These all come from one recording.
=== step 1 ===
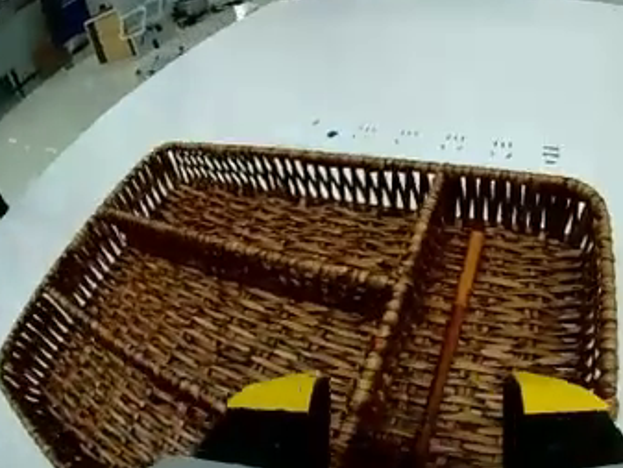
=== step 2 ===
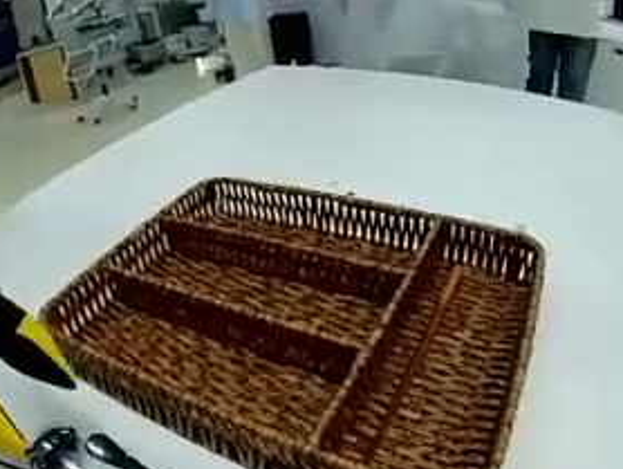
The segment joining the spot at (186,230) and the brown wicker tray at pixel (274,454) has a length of 25.7 cm.
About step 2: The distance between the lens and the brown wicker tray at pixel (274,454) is 24.2 cm.
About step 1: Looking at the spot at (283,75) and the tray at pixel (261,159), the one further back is the spot at (283,75).
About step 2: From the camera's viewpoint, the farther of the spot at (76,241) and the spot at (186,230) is the spot at (76,241).
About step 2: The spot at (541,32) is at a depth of 189.4 cm.
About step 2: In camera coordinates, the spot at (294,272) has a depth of 40.6 cm.
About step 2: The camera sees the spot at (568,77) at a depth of 195.6 cm.
